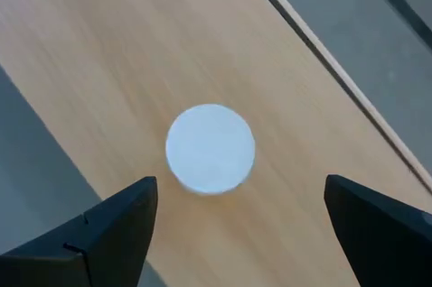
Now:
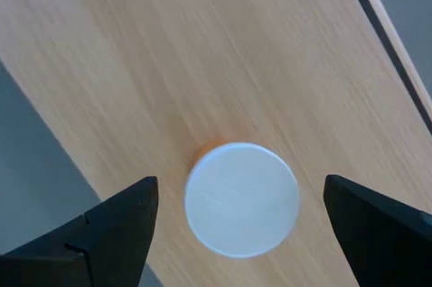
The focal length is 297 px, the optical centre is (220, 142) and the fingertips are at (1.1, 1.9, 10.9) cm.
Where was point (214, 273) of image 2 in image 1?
[211, 266]
